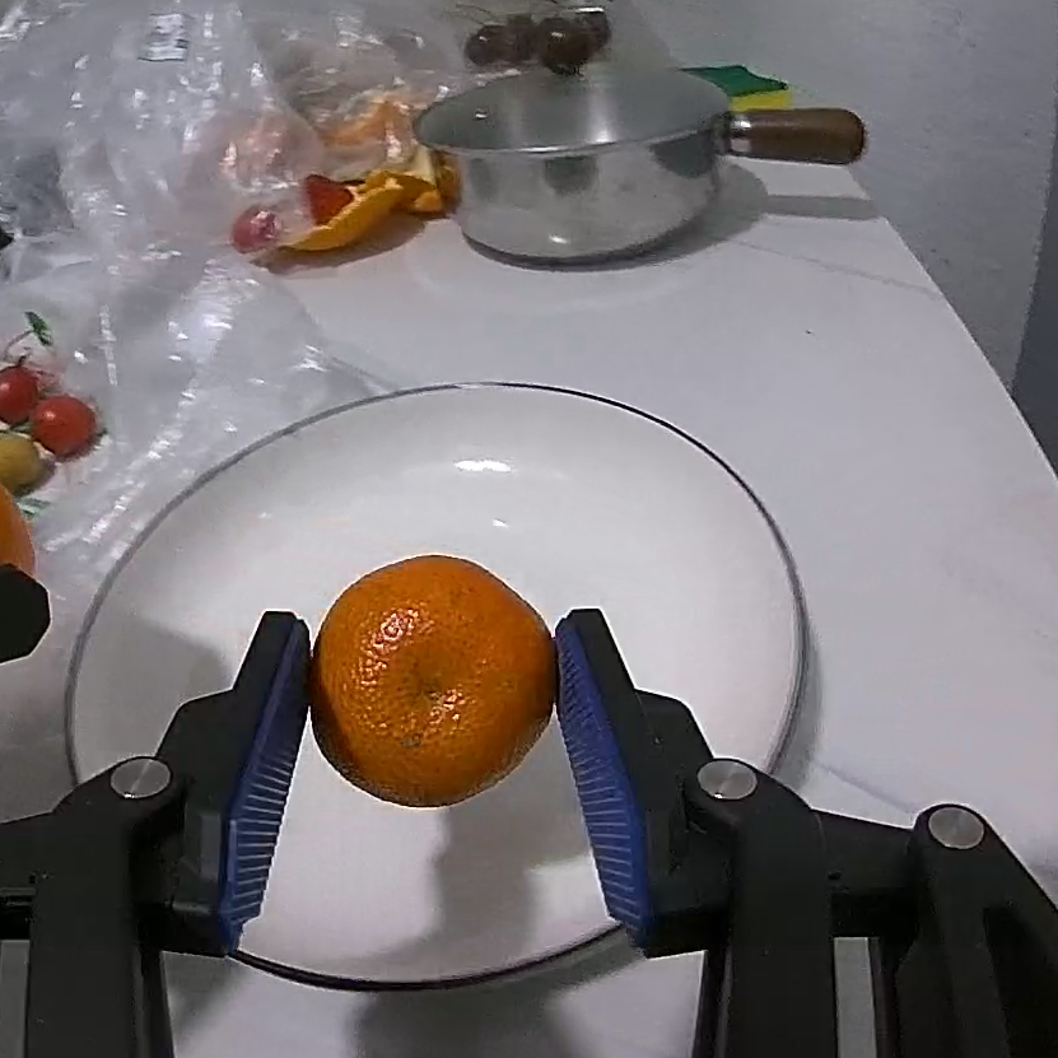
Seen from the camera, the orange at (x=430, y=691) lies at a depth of 10 centimeters.
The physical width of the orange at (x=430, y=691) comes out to 4 centimeters.
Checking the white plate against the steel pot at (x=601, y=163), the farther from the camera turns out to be the steel pot.
